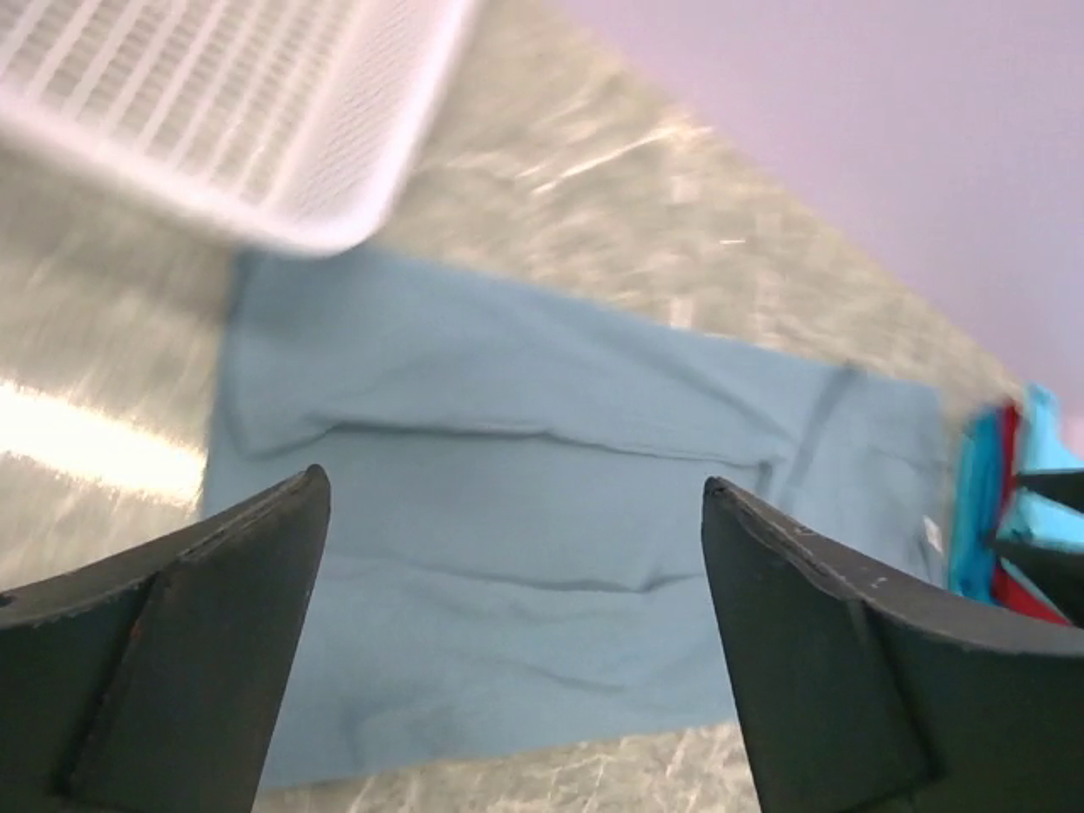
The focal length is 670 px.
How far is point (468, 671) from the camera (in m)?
0.373
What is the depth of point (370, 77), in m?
0.360
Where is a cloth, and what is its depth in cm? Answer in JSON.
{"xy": [520, 441], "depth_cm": 41.8}
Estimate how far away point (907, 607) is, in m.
0.078
